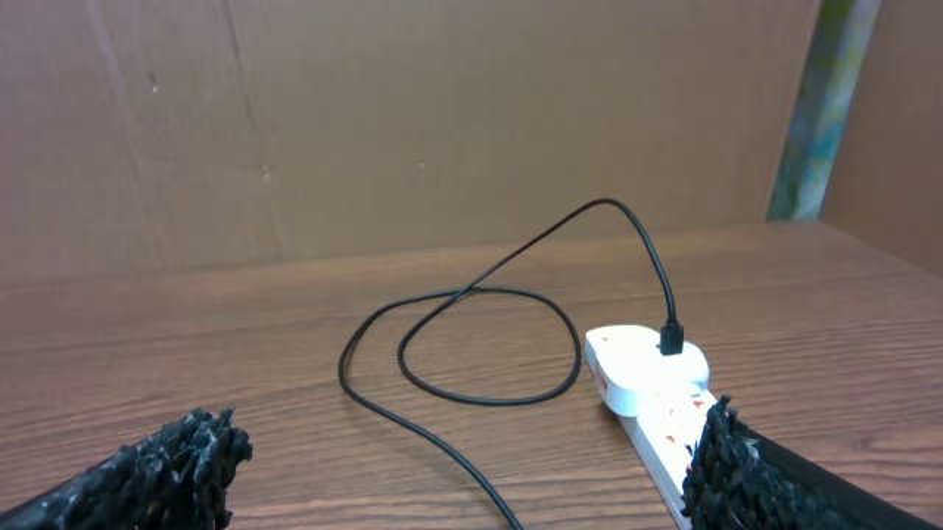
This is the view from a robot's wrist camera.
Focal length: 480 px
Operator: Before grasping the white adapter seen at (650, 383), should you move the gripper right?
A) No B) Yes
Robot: B)
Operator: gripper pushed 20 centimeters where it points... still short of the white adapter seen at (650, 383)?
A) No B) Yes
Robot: A)
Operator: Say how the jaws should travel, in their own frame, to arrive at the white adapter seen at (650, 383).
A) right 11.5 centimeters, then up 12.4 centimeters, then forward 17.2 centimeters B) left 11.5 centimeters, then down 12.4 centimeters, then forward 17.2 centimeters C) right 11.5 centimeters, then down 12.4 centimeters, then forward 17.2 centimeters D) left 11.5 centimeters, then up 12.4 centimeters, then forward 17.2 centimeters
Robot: C)
